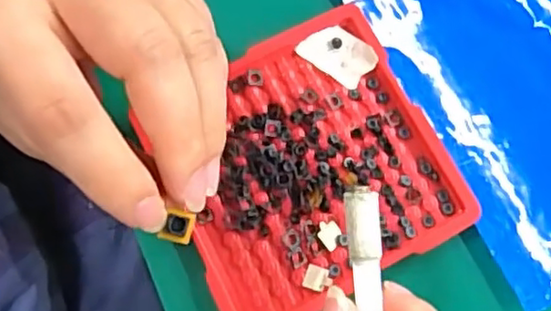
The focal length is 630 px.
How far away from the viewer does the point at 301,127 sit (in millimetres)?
248

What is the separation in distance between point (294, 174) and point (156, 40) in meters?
0.093

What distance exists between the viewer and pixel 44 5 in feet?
0.552

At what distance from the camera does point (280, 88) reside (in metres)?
0.254

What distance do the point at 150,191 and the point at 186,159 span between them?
0.49 inches

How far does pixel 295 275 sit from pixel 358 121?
64mm

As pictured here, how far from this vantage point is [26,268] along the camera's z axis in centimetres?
28.0

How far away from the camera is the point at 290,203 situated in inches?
9.50

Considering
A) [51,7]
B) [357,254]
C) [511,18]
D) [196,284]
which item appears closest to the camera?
[51,7]

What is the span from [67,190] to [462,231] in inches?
7.33

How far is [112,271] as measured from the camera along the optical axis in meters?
0.316

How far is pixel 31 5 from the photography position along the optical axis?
0.167 metres

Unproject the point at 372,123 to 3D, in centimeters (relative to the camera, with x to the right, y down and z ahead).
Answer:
(3.9, -1.3, 24.7)

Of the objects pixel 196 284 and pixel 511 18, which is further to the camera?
pixel 511 18

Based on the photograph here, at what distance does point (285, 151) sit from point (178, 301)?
66mm

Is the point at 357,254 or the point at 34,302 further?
the point at 34,302

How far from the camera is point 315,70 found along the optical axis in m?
0.255

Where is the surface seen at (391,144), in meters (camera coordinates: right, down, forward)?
(0.046, -0.004, 0.246)

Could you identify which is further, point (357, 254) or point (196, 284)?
point (196, 284)

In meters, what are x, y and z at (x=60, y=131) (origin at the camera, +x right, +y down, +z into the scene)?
(-0.051, -0.006, 0.158)

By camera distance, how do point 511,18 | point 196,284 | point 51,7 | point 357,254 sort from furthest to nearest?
point 511,18
point 196,284
point 357,254
point 51,7

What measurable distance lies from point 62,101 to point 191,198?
4.5 cm

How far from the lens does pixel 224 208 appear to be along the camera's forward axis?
0.244m
